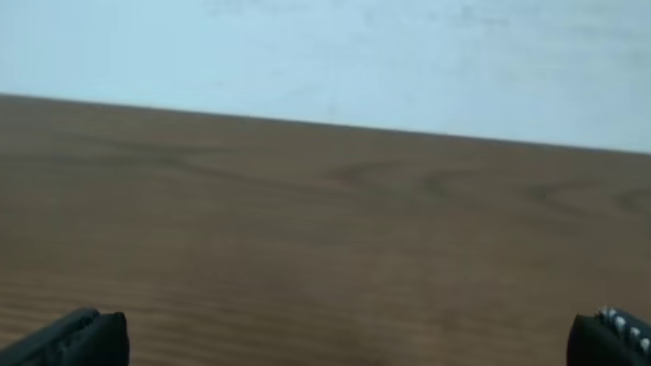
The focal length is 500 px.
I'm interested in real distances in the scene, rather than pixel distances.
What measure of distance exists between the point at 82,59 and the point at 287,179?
295 mm

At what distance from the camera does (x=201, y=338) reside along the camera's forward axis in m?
0.360

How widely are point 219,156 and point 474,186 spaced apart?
27.1 centimetres

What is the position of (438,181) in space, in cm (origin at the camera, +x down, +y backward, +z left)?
(-0.2, -51.9, -11.9)

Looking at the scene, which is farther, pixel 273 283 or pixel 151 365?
pixel 273 283

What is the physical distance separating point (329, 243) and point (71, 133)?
331 mm

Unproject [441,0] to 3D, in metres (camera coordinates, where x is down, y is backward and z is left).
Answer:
(-0.189, -0.507, -0.121)

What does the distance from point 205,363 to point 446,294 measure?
0.613ft

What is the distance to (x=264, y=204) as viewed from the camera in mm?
480

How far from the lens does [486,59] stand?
0.538m

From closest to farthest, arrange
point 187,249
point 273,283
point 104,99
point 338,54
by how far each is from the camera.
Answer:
point 273,283
point 187,249
point 338,54
point 104,99

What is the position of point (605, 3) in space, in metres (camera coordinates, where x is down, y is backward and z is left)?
(-0.183, -0.489, -0.287)

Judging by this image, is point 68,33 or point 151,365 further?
point 68,33

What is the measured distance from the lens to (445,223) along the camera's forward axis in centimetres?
46.7

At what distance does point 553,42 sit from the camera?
51.8 cm

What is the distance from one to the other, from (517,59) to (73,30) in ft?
1.640

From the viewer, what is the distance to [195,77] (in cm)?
59.0

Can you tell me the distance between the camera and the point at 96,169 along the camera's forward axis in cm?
51.7

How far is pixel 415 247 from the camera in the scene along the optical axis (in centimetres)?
43.9

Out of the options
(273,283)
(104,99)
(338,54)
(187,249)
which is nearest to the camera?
(273,283)

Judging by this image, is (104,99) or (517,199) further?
(104,99)

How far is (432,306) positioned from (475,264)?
0.065 meters

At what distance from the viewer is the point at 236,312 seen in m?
0.379
